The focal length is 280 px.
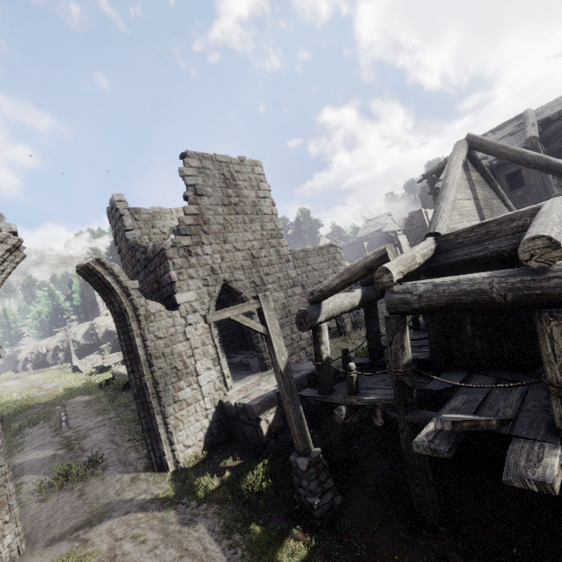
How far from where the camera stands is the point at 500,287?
3.85m

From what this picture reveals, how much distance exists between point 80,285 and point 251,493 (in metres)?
58.7

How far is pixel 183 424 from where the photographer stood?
29.9 feet

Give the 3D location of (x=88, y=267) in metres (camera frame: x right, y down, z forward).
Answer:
(-5.80, -0.41, 8.45)

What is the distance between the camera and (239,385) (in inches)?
418

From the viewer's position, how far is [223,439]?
373 inches

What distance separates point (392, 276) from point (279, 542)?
18.5 ft

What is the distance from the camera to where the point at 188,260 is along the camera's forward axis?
10500mm

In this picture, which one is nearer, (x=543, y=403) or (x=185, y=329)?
(x=543, y=403)

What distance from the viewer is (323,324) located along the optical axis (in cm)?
713

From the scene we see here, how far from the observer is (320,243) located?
185ft

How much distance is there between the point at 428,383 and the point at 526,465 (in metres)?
3.03

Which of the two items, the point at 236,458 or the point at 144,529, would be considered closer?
the point at 144,529

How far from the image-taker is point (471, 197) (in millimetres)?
9438

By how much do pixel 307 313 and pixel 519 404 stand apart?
4086mm

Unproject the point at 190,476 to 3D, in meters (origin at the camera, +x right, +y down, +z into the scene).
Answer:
(-2.59, 5.61, 8.07)

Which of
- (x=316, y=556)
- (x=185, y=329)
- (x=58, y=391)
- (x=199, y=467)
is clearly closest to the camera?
(x=316, y=556)

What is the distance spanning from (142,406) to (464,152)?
1309cm

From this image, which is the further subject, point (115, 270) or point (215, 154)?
point (215, 154)

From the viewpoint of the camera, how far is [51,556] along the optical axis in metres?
6.24

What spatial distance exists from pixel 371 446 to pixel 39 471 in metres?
11.4

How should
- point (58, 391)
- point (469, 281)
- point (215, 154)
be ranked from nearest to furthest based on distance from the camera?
1. point (469, 281)
2. point (215, 154)
3. point (58, 391)

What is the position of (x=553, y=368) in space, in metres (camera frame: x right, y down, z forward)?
(3.46, 1.11, 3.56)
